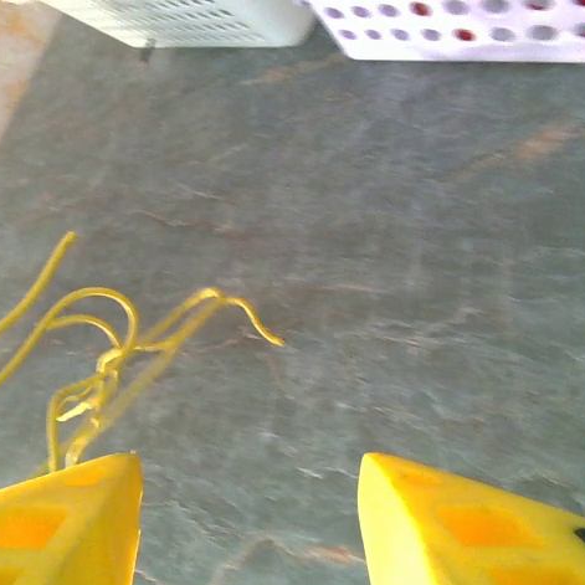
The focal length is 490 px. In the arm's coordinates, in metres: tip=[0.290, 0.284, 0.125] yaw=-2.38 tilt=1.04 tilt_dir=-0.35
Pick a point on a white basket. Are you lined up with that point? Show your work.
White basket: at (165, 24)
Spot straight below the gripper: (430, 494)
Offset right in the image ≈ -0.110 m
Offset up in the image ≈ 0.280 m
Image right, in the arm's axes = (cos(yaw), sin(yaw)) = (cos(-2.38), sin(-2.38)) = (-0.724, -0.690)
Image up, in the arm's axes = (-sin(yaw), cos(yaw)) = (0.690, -0.724)
Move = offset right × image right + offset up × image up = -0.110 × (-0.724, -0.690) + 0.280 × (0.690, -0.724) = (0.273, -0.127) m
New position = tip + move = (0.290, 0.284) + (0.273, -0.127) = (0.563, 0.157) m
Length of the move = √(0.273² + (-0.127)²) = 0.301 m
Lined up (within 0.02 m)? 0.301 ≥ 0.02, so no
